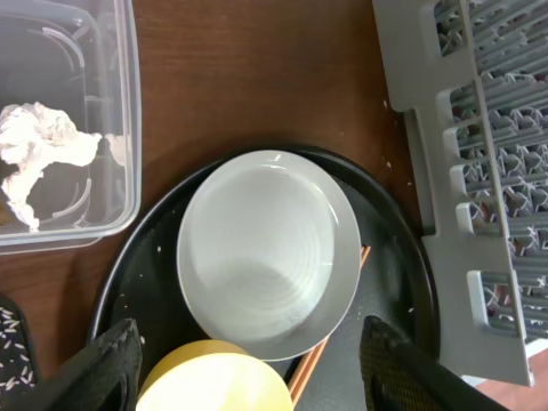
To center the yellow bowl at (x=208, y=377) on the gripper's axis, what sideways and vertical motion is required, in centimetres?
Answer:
3.1 centimeters left and 15.2 centimeters down to line up with the yellow bowl at (x=208, y=377).
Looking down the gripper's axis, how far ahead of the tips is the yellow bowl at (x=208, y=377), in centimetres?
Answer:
11.1 centimeters or so.
